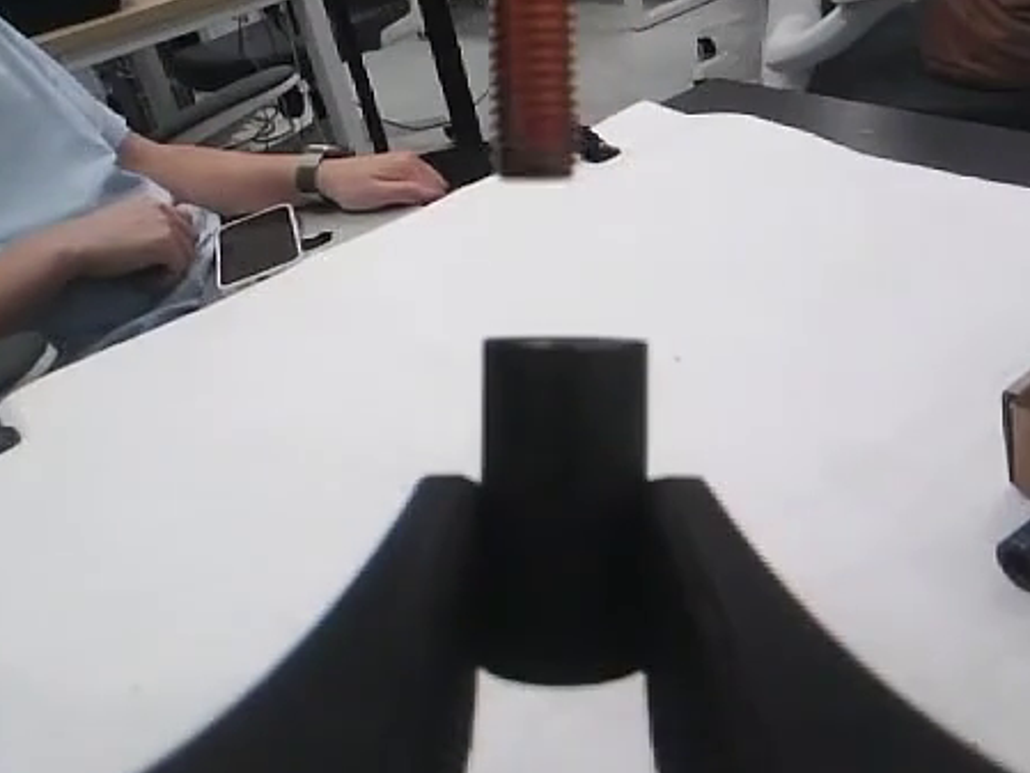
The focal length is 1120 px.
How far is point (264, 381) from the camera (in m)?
0.588
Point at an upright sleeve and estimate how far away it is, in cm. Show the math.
Location: (565, 485)
Opposite edges: (557, 685), (568, 338)
Size in pixels = sqrt((568 - 557)^2 + (685 - 338)^2) = 347 px
Real size ≈ 3.4 cm
Distance = focal length * real size / size in pixels = 1120 * 3.4 / 347 = 11.0 cm
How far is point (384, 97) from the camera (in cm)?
316.3
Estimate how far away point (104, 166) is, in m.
1.142
